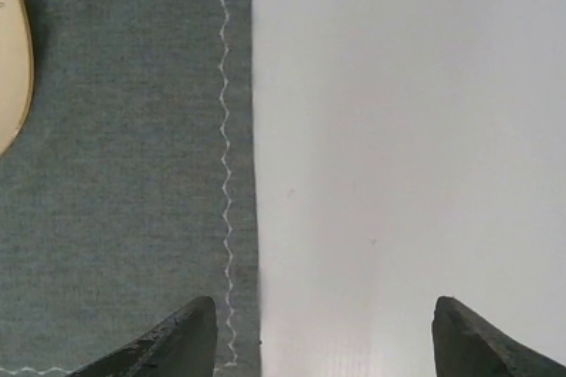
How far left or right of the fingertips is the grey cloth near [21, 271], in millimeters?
left 235 millimeters
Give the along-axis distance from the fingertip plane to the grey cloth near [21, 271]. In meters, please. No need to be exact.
approximately 0.17 meters
